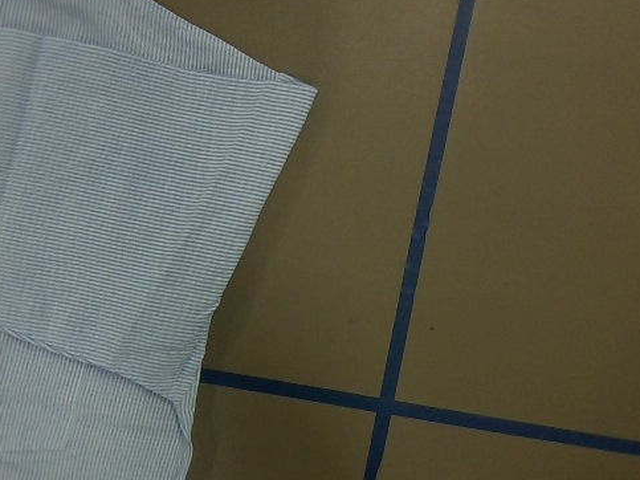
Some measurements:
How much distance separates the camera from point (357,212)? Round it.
41 cm
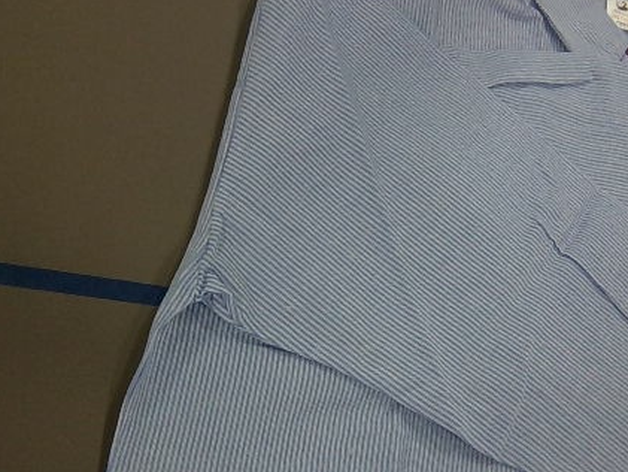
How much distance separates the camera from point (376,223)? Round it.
37 cm
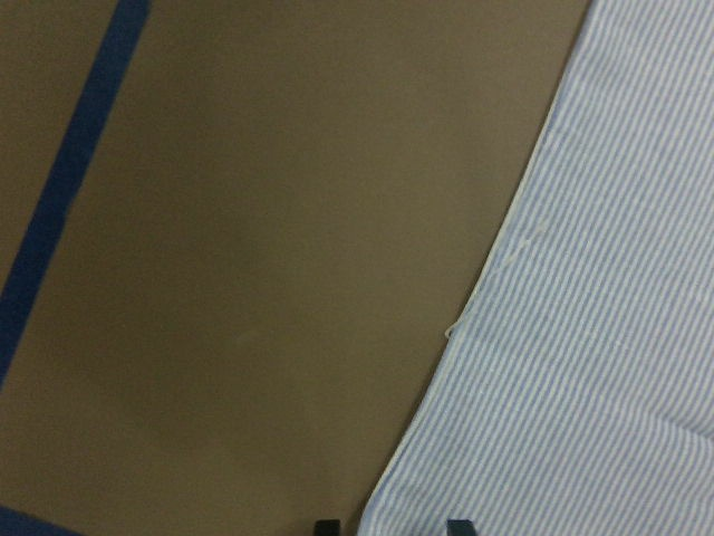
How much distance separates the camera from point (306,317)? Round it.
16 cm
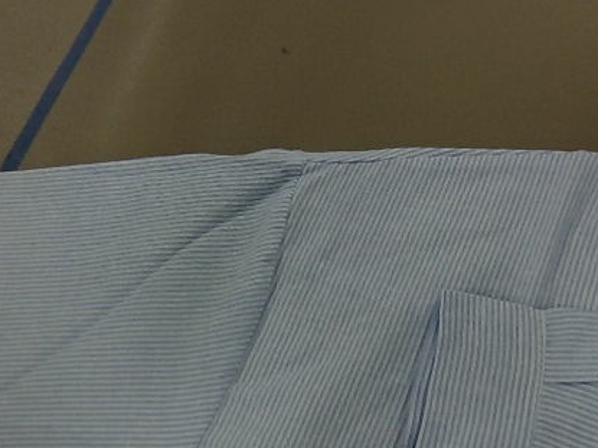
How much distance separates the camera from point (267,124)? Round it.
35 cm
